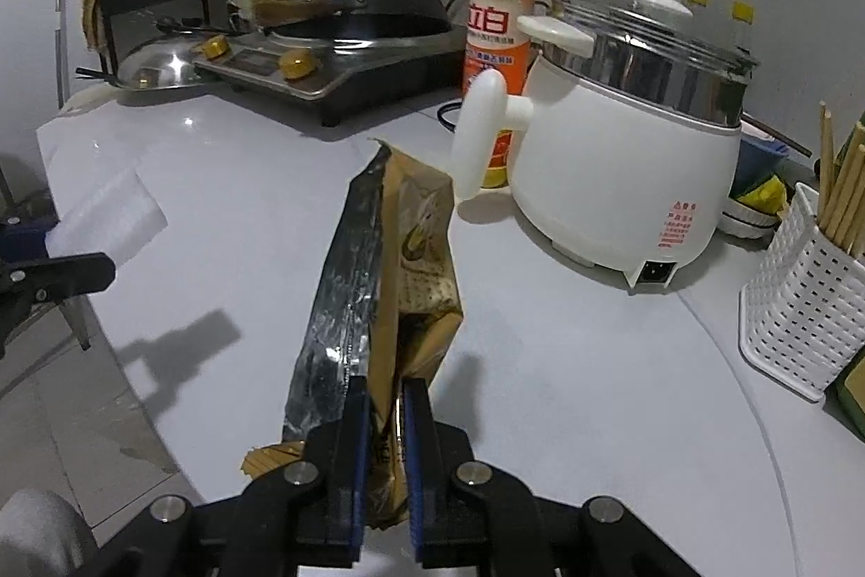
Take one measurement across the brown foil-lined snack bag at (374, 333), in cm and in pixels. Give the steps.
Real size ~ 4.1 cm
Edges: (312, 310), (442, 359)
Size in pixels = sqrt((442 - 312)**2 + (359 - 310)**2) = 139 px
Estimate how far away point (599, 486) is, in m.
0.179
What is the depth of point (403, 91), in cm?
52.6
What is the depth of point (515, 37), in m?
0.283
